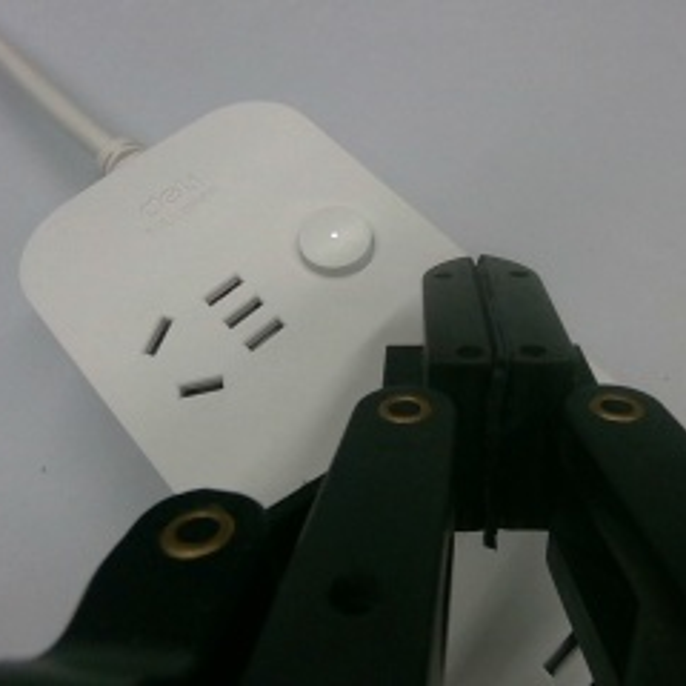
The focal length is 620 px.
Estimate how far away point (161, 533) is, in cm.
6.1
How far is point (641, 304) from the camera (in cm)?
15.2
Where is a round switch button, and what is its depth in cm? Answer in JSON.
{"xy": [335, 238], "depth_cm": 12.1}
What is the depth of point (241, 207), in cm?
12.6
